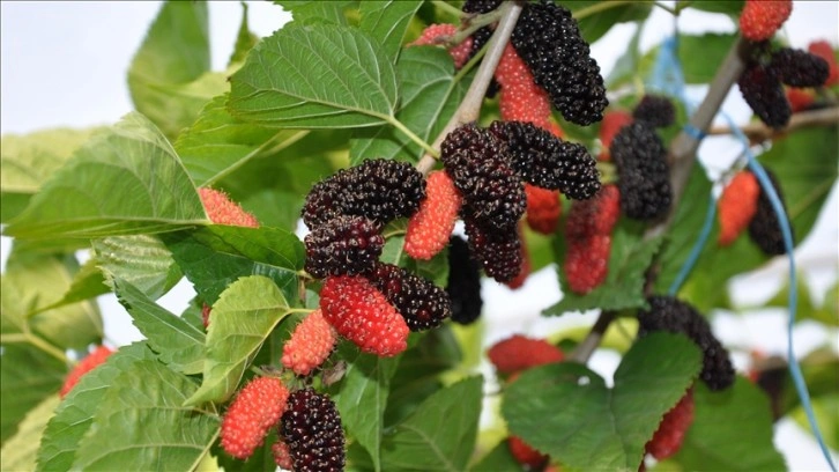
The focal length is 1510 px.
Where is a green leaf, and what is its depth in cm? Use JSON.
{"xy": [324, 96], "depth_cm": 34.9}
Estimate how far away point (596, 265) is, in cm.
44.3
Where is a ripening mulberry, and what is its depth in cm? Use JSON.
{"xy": [366, 193], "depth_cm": 32.6}
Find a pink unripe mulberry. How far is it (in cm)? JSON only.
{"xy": [433, 218], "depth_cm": 33.3}
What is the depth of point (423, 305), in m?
0.324
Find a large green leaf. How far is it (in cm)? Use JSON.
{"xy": [113, 189], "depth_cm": 29.6}
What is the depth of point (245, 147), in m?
0.383
